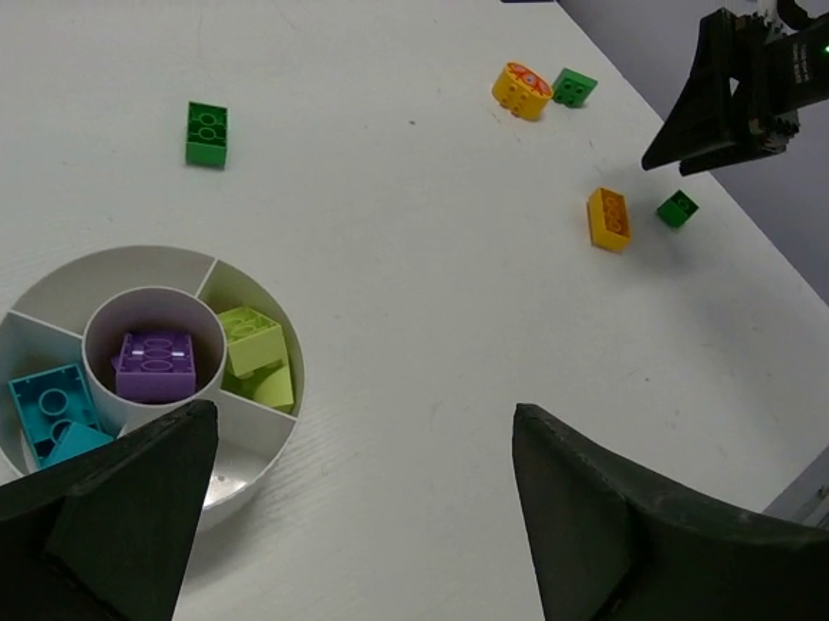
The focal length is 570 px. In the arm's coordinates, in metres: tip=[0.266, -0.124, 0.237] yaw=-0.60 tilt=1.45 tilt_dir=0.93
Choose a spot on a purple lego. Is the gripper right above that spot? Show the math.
Purple lego: pixel (155, 364)
Going straight down, the gripper lands at: (251, 568)
Gap right in the picture ≈ -0.065 m
Gap up in the picture ≈ 0.061 m
Picture right, in the arm's axes = (cos(yaw), sin(yaw)) = (cos(-0.60), sin(-0.60)) = (0.825, -0.565)
Picture up, in the arm's axes = (-sin(yaw), cos(yaw)) = (0.565, 0.825)
Move = gap right · picture right + gap up · picture up = -0.065 · (0.825, -0.565) + 0.061 · (0.565, 0.825) = (-0.019, 0.087) m
Goal = tip + move = (0.266, -0.124) + (-0.019, 0.087) = (0.247, -0.037) m
Length of the move = √((-0.019)² + 0.087²) = 0.089 m
Lined up (within 0.02 m)? 0.089 ≥ 0.02, so no
